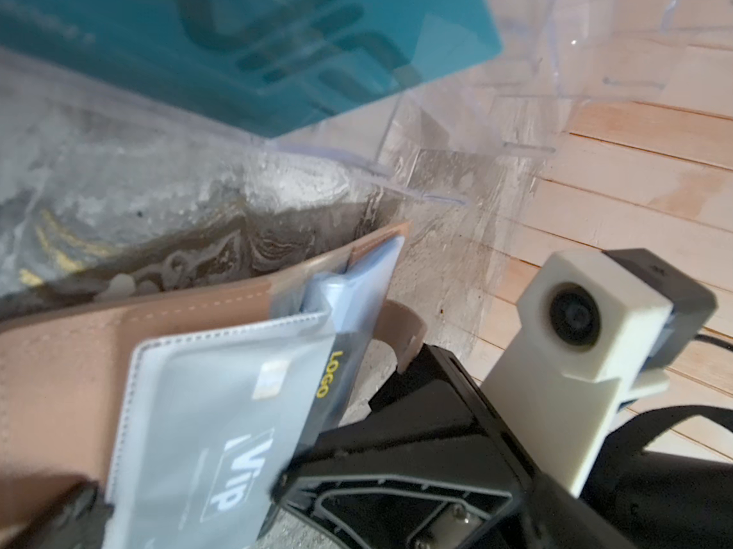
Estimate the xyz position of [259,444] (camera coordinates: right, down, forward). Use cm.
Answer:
(-3.4, 4.9, 13.2)

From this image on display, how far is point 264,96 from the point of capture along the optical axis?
70 millimetres

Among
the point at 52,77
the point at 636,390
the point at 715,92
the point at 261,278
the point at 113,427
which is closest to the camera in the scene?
the point at 52,77

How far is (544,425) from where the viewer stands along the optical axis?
0.512 feet

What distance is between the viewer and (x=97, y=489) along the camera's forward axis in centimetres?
8.8

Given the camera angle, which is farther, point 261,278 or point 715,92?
point 715,92

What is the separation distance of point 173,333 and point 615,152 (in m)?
0.68

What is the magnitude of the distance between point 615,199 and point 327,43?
26.64 inches

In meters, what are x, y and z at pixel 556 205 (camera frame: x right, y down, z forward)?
(0.270, -0.096, 0.667)

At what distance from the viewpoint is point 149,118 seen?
72 millimetres

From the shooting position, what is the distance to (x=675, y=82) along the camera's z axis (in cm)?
59.3

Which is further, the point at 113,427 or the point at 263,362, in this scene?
the point at 263,362

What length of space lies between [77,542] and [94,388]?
0.03 metres

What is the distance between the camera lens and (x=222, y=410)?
11.2cm

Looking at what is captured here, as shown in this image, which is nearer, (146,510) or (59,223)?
(59,223)

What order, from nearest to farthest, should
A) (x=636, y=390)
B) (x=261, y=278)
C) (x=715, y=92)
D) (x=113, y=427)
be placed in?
(x=113, y=427)
(x=261, y=278)
(x=636, y=390)
(x=715, y=92)

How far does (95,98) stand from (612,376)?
145 mm

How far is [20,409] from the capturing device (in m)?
0.07

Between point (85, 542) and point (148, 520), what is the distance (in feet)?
0.09

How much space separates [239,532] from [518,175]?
1.233 feet

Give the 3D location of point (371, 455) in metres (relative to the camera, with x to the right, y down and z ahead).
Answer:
(0.000, 0.057, 0.152)

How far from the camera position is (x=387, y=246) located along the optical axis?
16.2cm

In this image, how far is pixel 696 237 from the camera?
61.4 centimetres
